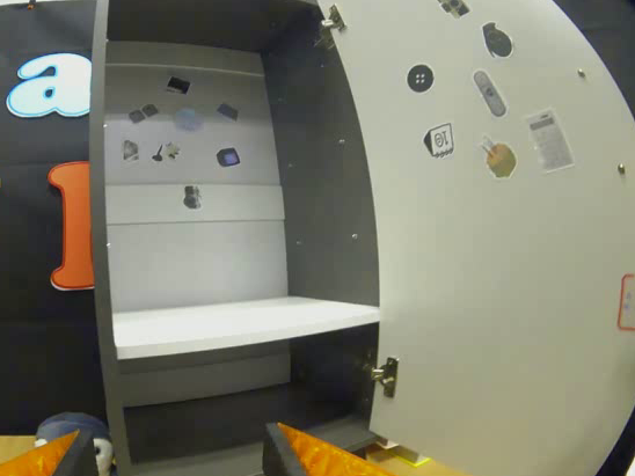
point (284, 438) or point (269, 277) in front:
Point (284, 438).
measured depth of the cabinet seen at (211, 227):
64 centimeters.
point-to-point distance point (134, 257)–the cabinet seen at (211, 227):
15 centimeters.
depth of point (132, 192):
57 centimeters.
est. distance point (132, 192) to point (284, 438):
57 centimeters.
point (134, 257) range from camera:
56 centimeters.
